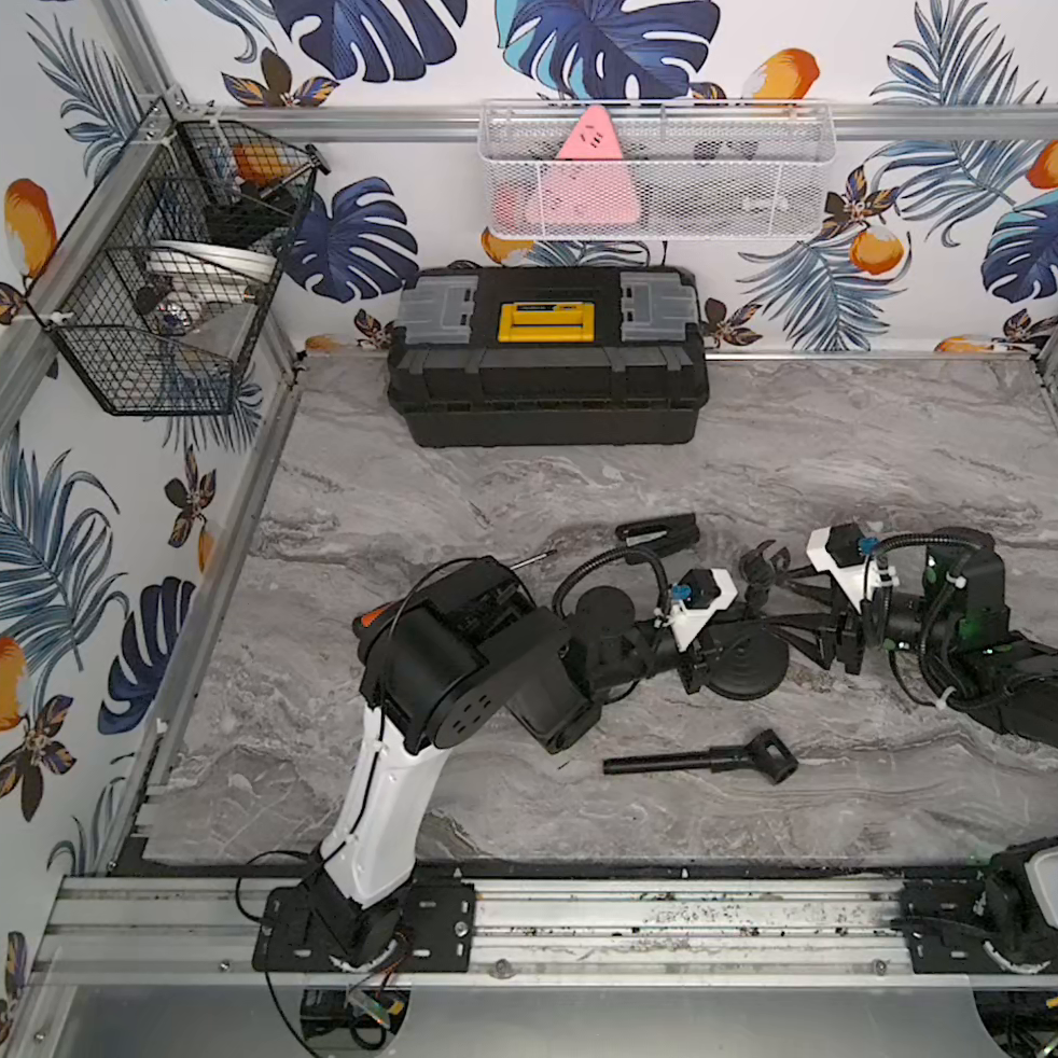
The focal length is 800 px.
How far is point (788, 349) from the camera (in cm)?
128.0
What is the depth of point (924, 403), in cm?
118.3
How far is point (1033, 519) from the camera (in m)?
1.058
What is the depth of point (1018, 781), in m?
0.851
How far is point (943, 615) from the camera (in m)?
0.707
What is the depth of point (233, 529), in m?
1.097
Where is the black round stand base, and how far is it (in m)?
(743, 664), 0.918 m
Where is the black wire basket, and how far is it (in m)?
(155, 303), 0.853 m
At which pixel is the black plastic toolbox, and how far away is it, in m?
(482, 356), 0.993 m
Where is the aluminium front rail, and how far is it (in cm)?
(91, 931), 77.3 cm
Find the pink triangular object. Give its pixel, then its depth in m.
(587, 177), 0.938 m
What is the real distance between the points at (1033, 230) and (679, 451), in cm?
56.9
